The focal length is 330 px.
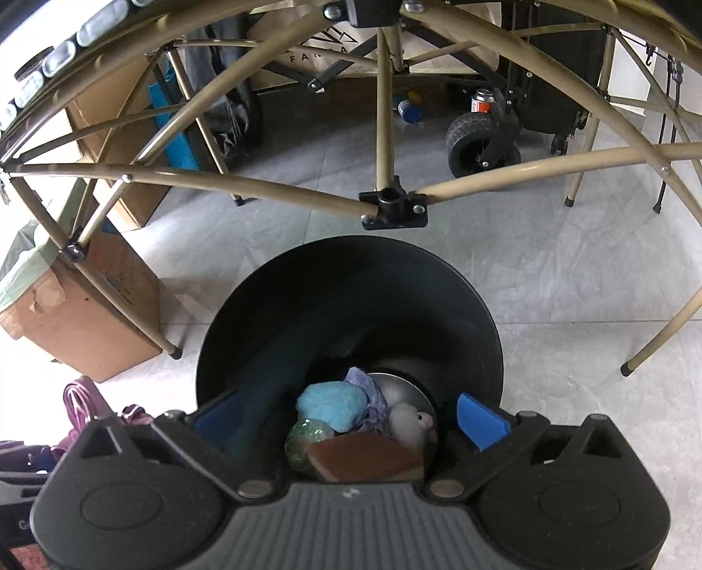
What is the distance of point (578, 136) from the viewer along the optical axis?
0.798 metres

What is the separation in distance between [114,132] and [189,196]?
538 millimetres

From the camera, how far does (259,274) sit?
267mm

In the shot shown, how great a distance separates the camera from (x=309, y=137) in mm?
921

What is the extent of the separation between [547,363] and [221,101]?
83.4 cm

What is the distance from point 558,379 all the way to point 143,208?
112.5 centimetres

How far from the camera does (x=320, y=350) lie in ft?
1.324

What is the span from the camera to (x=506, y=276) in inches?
21.94

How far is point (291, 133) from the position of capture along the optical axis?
956mm

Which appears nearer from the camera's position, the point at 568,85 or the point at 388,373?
the point at 568,85

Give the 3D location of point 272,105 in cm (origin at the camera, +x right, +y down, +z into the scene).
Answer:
(-33.7, -89.0, 114.1)

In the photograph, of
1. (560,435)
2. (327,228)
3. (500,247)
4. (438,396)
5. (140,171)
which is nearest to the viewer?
(560,435)

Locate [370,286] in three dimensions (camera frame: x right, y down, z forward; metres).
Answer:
(0.018, -0.029, 0.319)

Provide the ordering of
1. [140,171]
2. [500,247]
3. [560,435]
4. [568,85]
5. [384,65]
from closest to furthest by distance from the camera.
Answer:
[560,435]
[568,85]
[140,171]
[384,65]
[500,247]

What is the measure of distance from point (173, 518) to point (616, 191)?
1.065 metres

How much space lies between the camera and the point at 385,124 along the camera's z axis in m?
0.249

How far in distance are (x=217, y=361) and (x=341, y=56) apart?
0.521m

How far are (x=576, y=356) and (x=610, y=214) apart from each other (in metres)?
0.454

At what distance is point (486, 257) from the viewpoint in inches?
23.10

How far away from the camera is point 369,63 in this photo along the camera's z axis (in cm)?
43.9

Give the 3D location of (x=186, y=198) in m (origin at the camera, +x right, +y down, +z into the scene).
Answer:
(-0.508, -0.359, 0.859)

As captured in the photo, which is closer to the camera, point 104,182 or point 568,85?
point 568,85

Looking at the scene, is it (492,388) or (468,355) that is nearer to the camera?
(492,388)
